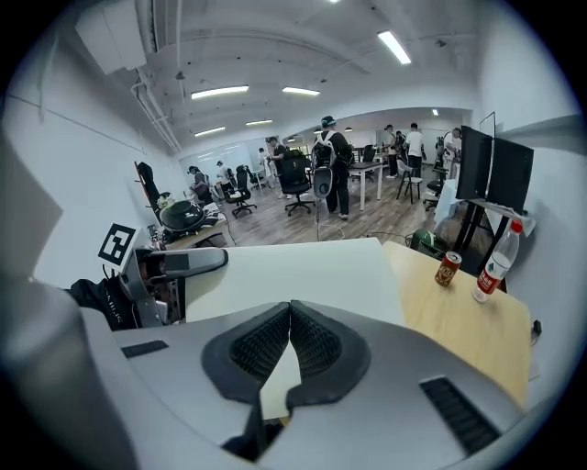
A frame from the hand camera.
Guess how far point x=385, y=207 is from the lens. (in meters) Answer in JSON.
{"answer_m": 2.25}
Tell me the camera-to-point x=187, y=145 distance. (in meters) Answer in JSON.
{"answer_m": 4.22}
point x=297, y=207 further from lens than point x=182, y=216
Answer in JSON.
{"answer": true}
